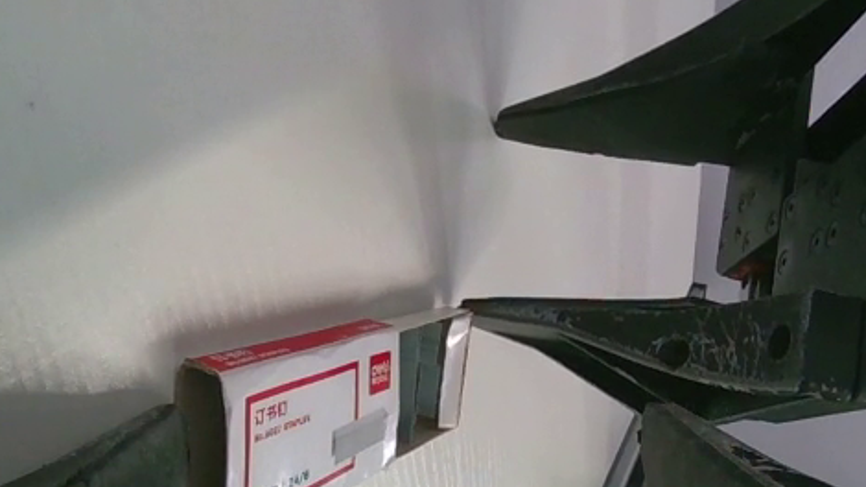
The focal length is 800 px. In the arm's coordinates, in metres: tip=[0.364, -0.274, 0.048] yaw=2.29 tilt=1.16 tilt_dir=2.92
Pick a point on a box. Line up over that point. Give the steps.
Box: at (308, 406)
Spot straight below the gripper: (278, 393)
Error right in the image ~ 0.010 m
Error up in the image ~ -0.007 m
Image right, in the arm's axes = (cos(yaw), sin(yaw)) = (cos(2.29), sin(2.29)) = (-0.659, 0.752)
Image up, in the arm's axes = (-sin(yaw), cos(yaw)) = (-0.752, -0.659)
Move = error right * image right + error up * image up = 0.010 * (-0.659, 0.752) + (-0.007) * (-0.752, -0.659) = (-0.001, 0.012) m
New position = tip + move = (0.364, -0.274) + (-0.001, 0.012) = (0.363, -0.262) m
Length of the move = sqrt((-0.001)**2 + 0.012**2) = 0.012 m
Lined up before moving (within 0.02 m)? 0.012 < 0.02, so yes
